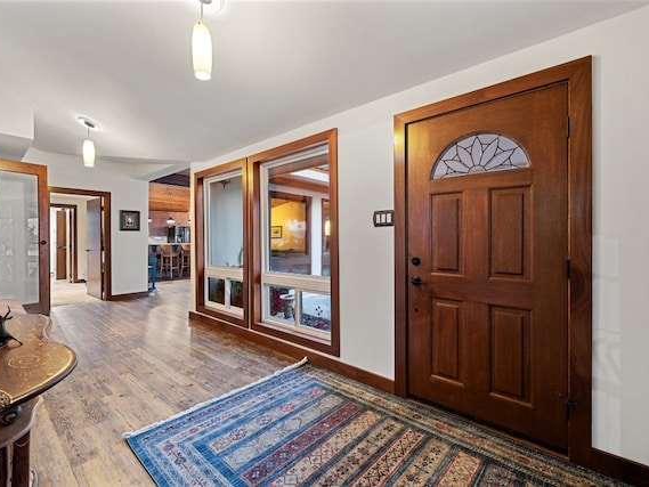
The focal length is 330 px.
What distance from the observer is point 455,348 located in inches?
86.3

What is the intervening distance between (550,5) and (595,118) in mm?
591

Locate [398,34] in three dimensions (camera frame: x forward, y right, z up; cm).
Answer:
(185, 41, 117)

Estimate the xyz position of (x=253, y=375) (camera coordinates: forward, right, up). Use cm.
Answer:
(280, -61, -114)

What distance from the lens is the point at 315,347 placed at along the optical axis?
3.07m

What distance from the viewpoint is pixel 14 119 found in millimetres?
3285

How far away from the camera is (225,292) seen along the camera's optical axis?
4398mm

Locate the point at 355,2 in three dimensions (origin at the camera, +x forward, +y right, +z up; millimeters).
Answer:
(1676, 154, 1224)

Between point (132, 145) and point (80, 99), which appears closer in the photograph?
point (80, 99)

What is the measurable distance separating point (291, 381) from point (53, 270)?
1056cm

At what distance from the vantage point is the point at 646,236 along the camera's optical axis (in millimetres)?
1598

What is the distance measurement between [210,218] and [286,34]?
3087 mm

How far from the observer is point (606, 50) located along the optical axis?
1.69m

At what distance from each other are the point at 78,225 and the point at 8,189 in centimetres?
468

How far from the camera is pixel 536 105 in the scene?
1875 mm

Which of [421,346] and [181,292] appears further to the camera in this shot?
[181,292]

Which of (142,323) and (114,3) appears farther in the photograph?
(142,323)

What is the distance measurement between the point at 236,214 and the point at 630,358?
12.3 ft

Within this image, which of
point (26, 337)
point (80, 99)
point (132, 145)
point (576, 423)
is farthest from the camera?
point (132, 145)

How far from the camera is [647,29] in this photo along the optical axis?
5.23ft

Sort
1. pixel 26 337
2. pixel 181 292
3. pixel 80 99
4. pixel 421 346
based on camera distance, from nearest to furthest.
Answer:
pixel 26 337, pixel 421 346, pixel 80 99, pixel 181 292

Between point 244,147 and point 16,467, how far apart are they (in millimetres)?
3239

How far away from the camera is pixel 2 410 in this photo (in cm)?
83
